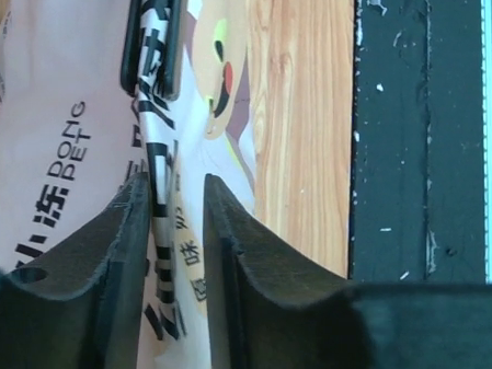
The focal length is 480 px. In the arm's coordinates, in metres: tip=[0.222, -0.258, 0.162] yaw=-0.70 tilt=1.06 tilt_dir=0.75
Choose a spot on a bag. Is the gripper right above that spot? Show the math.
Bag: at (22, 169)
Where the gripper would land: (175, 184)
Offset right in the image ≈ -0.051 m
Offset up in the image ≈ 0.006 m
Image right, in the arm's axes = (cos(yaw), sin(yaw)) = (cos(-0.70), sin(-0.70)) = (0.765, -0.644)
Image up, in the arm's axes = (-sin(yaw), cos(yaw)) = (0.644, 0.765)
Move = offset right × image right + offset up × image up = -0.051 × (0.765, -0.644) + 0.006 × (0.644, 0.765) = (-0.035, 0.037) m
Goal = tip + move = (0.222, -0.258) + (-0.035, 0.037) = (0.187, -0.221) m
Length of the move = √((-0.035)² + 0.037²) = 0.051 m
Lined up (within 0.02 m)? 0.051 ≥ 0.02, so no
